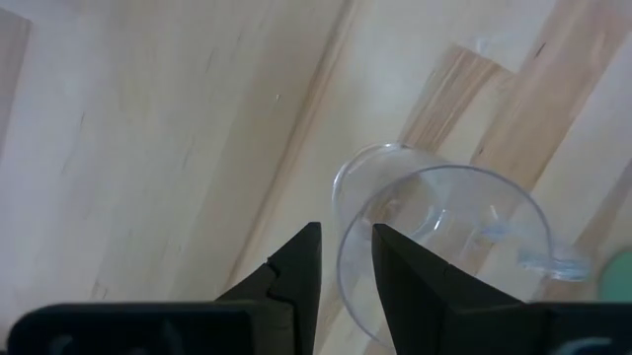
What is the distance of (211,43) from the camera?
170 millimetres

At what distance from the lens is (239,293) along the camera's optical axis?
0.200 feet

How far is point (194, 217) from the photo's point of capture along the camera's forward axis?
0.194 metres

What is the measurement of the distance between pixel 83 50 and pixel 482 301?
21.2 cm

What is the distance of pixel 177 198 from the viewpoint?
19.1 cm

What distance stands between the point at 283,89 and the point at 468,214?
0.447 feet

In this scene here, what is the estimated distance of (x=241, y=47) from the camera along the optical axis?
171 mm

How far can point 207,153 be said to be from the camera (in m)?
0.185

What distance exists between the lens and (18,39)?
0.166m

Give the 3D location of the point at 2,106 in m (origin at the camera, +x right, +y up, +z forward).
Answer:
(-0.173, 0.041, 0.174)

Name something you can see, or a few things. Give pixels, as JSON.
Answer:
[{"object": "small clear cup", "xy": [445, 247]}]

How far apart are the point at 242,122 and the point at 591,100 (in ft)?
0.666

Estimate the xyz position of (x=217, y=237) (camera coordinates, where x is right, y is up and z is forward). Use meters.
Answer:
(-0.062, -0.035, 0.198)

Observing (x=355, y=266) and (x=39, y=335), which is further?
(x=355, y=266)

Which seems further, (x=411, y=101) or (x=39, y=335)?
(x=411, y=101)

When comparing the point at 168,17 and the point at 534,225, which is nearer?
the point at 168,17

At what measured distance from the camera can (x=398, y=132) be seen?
0.186 m

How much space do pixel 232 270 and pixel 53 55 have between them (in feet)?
0.510
